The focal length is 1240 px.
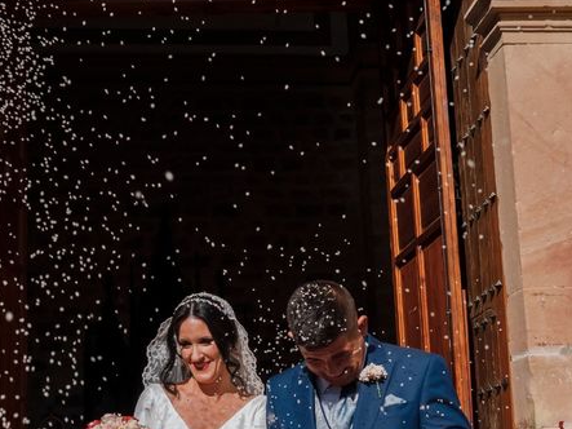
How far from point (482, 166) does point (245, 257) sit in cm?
677

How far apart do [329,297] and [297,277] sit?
9619 mm

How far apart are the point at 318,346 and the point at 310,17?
10.2 metres

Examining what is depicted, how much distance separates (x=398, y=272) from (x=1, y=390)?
8.69 ft

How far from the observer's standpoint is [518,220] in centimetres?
612

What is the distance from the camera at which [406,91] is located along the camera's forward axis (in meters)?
7.89

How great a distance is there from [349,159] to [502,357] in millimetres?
7529

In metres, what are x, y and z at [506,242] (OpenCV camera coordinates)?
(1.08, 0.14, 6.25)

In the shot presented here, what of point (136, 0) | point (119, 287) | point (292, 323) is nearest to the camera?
point (292, 323)

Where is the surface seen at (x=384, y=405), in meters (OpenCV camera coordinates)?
(0.29, 0.56, 3.70)

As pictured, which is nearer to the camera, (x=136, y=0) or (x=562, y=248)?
(x=562, y=248)

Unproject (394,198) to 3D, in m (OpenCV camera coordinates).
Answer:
(0.69, -0.10, 8.12)

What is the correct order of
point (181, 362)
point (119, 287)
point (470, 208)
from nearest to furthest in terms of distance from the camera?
point (181, 362), point (470, 208), point (119, 287)

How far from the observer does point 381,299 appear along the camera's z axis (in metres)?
12.8

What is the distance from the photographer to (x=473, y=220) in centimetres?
688

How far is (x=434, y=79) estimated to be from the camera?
23.4ft

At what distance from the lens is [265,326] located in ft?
42.6

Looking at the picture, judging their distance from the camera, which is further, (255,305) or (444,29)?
(255,305)

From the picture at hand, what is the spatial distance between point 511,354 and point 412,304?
1.66 m

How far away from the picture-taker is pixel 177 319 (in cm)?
513

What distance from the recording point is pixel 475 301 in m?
6.83

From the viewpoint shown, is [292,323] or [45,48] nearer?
[292,323]

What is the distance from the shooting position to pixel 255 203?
13494 mm
